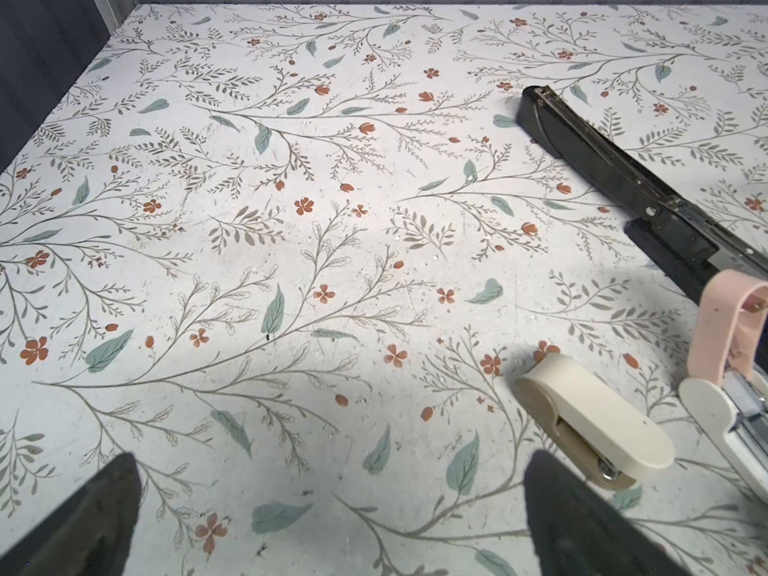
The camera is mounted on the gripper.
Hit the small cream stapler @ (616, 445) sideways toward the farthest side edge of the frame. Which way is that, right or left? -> left
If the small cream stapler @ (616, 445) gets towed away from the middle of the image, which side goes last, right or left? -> left
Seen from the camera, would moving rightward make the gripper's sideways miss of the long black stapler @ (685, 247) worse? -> no
